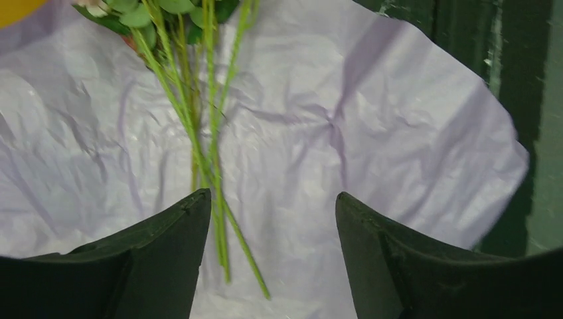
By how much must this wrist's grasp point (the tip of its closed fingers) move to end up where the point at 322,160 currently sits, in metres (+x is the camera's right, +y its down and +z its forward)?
(0.051, -0.020, 0.154)

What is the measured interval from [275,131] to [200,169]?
0.090 m

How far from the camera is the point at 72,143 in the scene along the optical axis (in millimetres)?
287

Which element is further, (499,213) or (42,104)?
(499,213)

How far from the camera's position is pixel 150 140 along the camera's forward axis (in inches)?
12.35

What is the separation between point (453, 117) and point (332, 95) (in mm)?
115

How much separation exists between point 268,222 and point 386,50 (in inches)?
8.14

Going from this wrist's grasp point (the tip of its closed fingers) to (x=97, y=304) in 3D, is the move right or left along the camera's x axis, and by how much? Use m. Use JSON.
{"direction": "left", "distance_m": 0.034}

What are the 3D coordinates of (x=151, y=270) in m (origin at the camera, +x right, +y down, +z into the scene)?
(-0.035, 0.030, 0.079)

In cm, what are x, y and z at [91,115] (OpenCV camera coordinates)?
(-19.7, -4.9, 30.3)

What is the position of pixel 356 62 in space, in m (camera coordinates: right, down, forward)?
(0.081, -0.101, 0.290)

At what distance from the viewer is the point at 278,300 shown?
1.036 feet

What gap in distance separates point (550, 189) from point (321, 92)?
0.270m

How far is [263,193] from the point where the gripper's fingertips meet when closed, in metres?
0.163

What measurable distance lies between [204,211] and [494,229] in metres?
0.325

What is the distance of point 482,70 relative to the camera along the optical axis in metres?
0.307

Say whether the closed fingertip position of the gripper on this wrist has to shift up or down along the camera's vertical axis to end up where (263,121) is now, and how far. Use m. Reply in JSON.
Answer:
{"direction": "up", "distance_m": 0.061}

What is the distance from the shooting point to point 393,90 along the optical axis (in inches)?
10.36

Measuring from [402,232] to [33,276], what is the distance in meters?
0.091

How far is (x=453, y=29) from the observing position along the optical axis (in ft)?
1.012

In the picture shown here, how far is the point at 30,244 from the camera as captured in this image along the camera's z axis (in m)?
0.296

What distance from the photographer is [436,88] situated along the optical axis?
0.838 feet

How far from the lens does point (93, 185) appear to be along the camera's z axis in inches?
11.93
